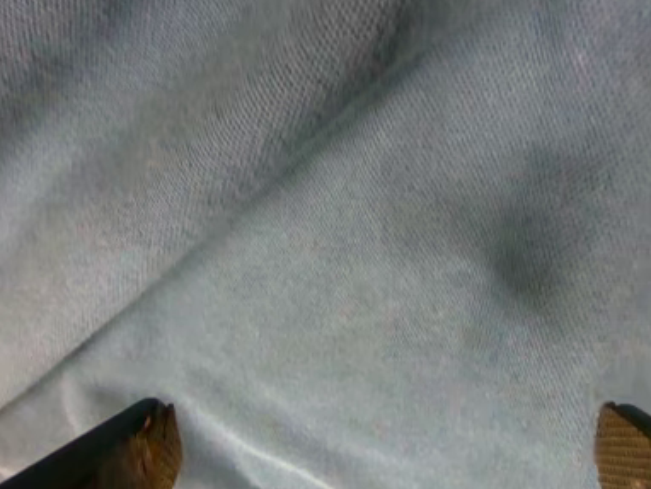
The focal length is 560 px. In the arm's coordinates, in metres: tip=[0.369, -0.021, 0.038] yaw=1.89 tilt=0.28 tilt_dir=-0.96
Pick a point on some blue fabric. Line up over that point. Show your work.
Blue fabric: at (409, 227)
Where the gripper would land: (440, 274)
Gap right in the picture ≈ -0.007 m
Gap up in the picture ≈ 0.013 m
Picture right, in the arm's axes = (cos(yaw), sin(yaw)) = (cos(1.89), sin(1.89)) = (-0.314, 0.949)
Picture up, in the arm's axes = (-sin(yaw), cos(yaw)) = (-0.949, -0.314)
Move = gap right · picture right + gap up · picture up = -0.007 · (-0.314, 0.949) + 0.013 · (-0.949, -0.314) = (-0.010, -0.011) m
New position = tip + move = (0.369, -0.021) + (-0.010, -0.011) = (0.359, -0.032) m
Length of the move = √((-0.010)² + (-0.011)²) = 0.015 m
Already lined up (within 0.02 m)? 0.015 < 0.02, so yes
